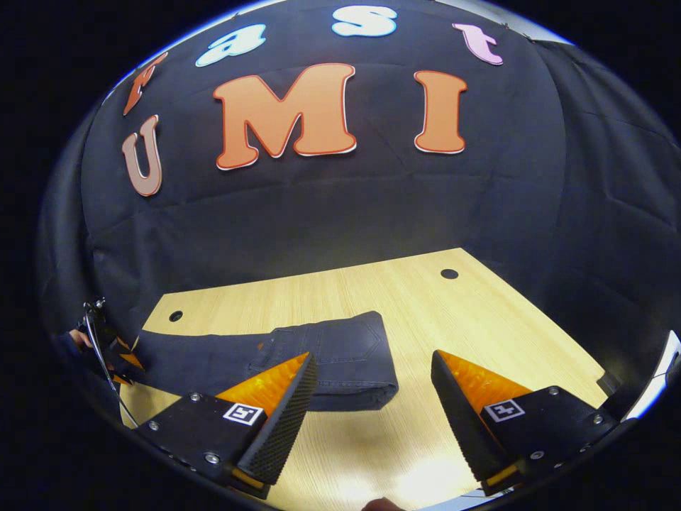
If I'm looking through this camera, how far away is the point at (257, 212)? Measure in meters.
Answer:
~0.614 meters
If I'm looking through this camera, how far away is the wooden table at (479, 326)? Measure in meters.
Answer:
~0.431 meters
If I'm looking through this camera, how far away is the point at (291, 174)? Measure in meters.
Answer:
~0.559 meters
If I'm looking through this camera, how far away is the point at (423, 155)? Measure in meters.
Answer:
~0.554 meters
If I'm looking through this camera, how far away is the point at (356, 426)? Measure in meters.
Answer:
~0.272 meters
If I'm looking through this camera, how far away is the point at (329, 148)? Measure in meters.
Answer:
~0.525 meters
